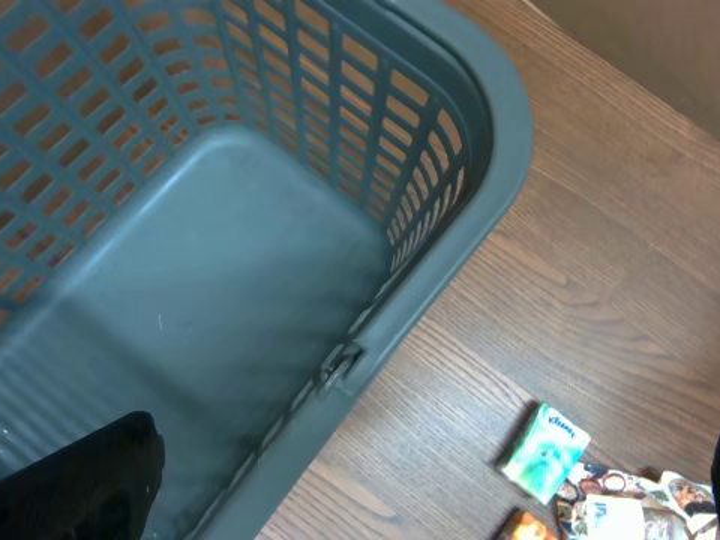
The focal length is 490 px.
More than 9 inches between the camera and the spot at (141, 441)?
no

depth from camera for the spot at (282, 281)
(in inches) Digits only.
18.8

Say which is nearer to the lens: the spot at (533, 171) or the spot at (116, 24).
spot at (116, 24)

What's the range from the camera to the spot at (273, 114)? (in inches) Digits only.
17.3

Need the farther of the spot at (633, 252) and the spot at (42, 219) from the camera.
spot at (633, 252)

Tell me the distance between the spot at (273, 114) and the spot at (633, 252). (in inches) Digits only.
15.5

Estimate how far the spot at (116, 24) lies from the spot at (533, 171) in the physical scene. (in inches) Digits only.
15.7

